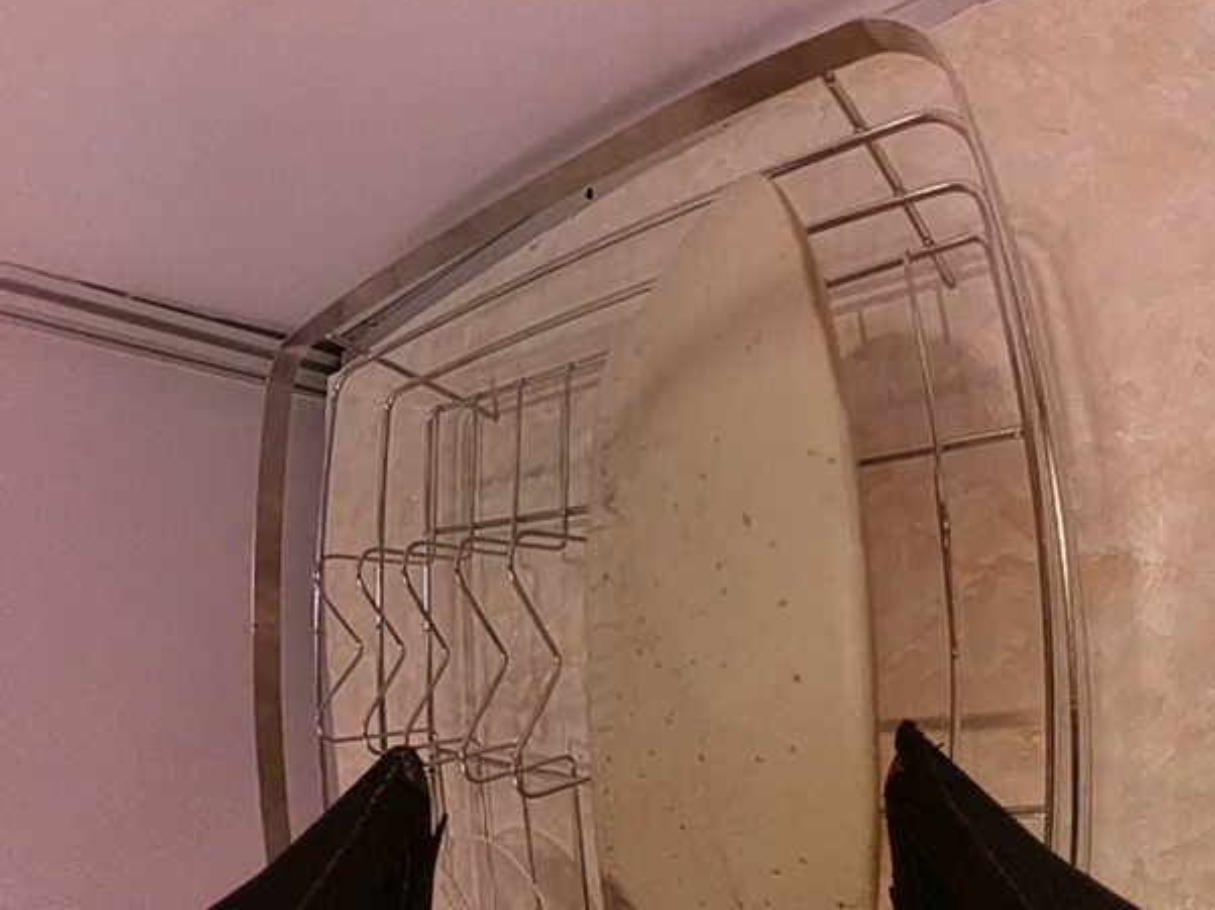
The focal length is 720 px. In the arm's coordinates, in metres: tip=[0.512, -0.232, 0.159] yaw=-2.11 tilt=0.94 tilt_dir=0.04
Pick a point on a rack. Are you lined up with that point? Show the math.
Rack: pixel (477, 339)
Where the gripper would land if it went straight down: (933, 681)
Gap right in the image ≈ -0.230 m
Gap up in the image ≈ 0.182 m
Image right, in the arm's axes = (cos(yaw), sin(yaw)) = (cos(-2.11), sin(-2.11)) = (-0.513, -0.858)
Image up, in the arm's axes = (-sin(yaw), cos(yaw)) = (0.858, -0.513)
Move = gap right × image right + gap up × image up = -0.230 × (-0.513, -0.858) + 0.182 × (0.858, -0.513) = (0.274, 0.104) m
Goal = tip + move = (0.512, -0.232) + (0.274, 0.104) = (0.786, -0.128) m
Length of the move = √(0.274² + 0.104²) = 0.293 m
Lined up (within 0.02 m)? 0.293 ≥ 0.02, so no
